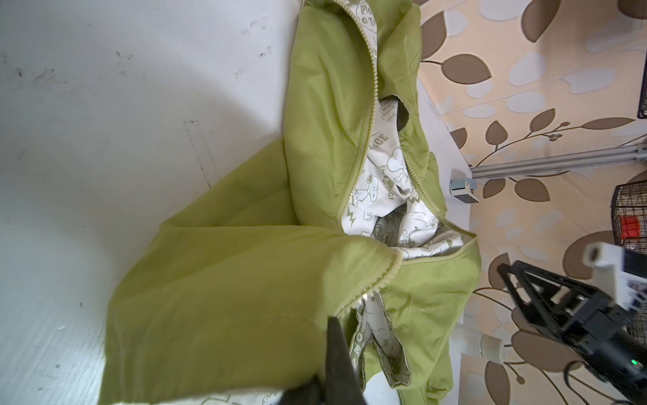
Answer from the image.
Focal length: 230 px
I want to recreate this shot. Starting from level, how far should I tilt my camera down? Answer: 47°
